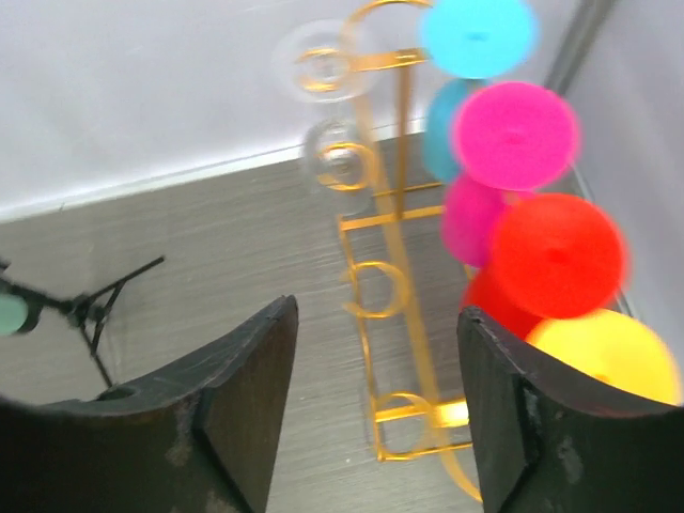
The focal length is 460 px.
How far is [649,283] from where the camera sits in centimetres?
53.9

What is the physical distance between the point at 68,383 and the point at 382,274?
0.425 meters

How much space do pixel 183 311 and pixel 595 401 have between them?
0.618 metres

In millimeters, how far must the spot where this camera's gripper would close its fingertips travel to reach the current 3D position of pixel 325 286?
468

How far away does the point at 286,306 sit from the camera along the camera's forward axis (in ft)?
0.448

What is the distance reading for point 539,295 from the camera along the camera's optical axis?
246 millimetres

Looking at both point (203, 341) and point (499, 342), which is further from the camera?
point (203, 341)

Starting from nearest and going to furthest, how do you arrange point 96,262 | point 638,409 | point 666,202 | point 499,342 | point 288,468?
1. point 638,409
2. point 499,342
3. point 666,202
4. point 288,468
5. point 96,262

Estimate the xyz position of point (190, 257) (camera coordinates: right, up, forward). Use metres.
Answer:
(-0.205, -0.001, 0.655)

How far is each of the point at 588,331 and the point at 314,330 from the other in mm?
404

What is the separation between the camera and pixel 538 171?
27.0 cm

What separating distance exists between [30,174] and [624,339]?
0.721 meters

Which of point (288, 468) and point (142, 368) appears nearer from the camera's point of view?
point (288, 468)

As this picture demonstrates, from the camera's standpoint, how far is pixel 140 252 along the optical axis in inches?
26.26

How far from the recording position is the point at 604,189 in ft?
1.958

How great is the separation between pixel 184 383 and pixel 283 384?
5.3cm

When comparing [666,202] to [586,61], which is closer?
[666,202]

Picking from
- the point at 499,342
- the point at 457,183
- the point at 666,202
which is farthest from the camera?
the point at 666,202

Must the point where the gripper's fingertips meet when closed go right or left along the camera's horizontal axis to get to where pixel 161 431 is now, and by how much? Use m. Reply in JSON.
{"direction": "left", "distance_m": 0.034}

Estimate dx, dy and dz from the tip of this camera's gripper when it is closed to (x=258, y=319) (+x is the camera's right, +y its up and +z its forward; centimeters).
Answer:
(-3.3, 0.1, -2.4)

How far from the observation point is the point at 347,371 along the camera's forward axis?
577 millimetres

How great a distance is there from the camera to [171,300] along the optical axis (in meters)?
0.638

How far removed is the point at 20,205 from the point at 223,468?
0.773 m

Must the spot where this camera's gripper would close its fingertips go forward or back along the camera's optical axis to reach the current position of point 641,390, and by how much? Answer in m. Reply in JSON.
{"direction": "forward", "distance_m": 0.072}

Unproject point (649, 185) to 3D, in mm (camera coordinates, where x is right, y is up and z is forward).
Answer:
(359, 83, 507)

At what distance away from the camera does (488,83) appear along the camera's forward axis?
0.293 meters

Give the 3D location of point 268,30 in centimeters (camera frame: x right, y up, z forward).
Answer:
(-7.6, 23.9, 49.6)
